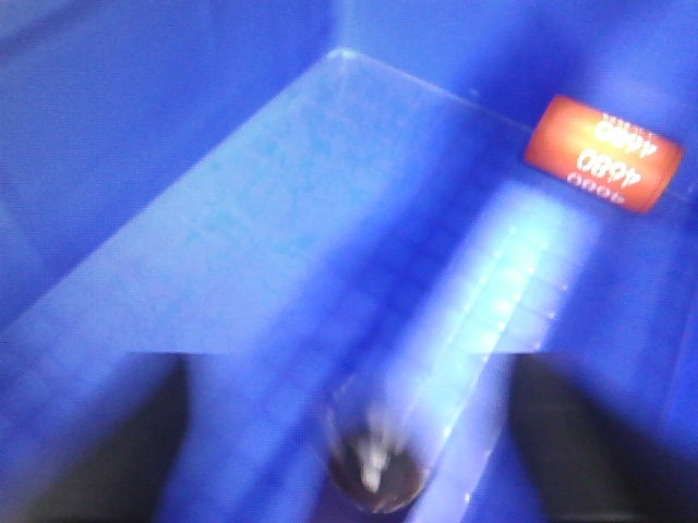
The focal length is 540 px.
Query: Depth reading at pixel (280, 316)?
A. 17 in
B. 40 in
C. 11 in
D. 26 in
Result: C. 11 in
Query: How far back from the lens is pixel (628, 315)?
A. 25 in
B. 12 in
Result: B. 12 in
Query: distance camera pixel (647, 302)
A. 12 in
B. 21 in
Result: A. 12 in
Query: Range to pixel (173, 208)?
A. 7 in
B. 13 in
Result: B. 13 in
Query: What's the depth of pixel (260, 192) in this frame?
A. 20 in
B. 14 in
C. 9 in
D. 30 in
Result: B. 14 in
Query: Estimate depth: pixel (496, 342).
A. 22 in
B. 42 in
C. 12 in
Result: C. 12 in
